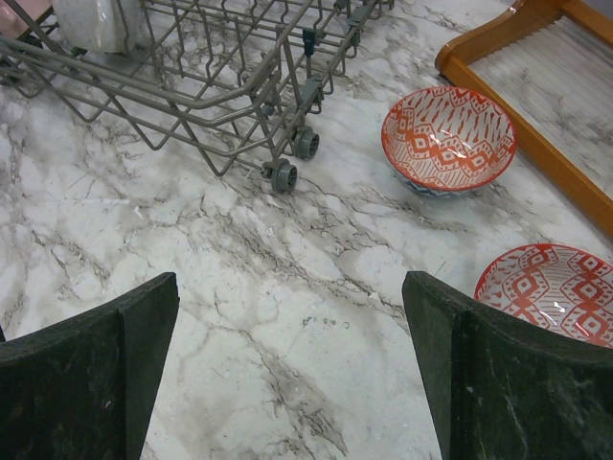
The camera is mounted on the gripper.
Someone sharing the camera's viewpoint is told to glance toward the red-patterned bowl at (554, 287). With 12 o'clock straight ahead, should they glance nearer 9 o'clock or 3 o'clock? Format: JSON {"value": "3 o'clock"}
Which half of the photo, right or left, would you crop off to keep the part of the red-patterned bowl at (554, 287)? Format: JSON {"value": "left"}
